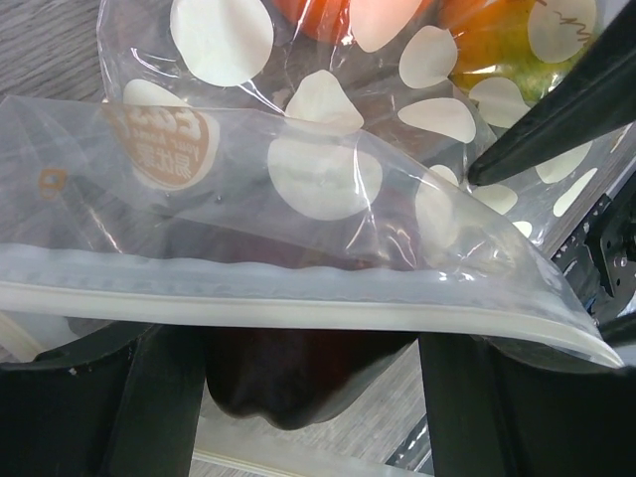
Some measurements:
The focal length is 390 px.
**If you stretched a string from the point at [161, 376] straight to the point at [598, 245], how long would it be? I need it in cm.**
33.0 cm.

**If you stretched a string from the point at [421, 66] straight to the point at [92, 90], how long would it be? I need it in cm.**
11.7 cm.

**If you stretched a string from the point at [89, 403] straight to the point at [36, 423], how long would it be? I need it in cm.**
0.9 cm.

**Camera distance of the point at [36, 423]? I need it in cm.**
5.6 cm.

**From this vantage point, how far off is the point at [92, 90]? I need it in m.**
0.125 m.

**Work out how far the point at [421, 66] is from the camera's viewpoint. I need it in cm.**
14.9 cm.

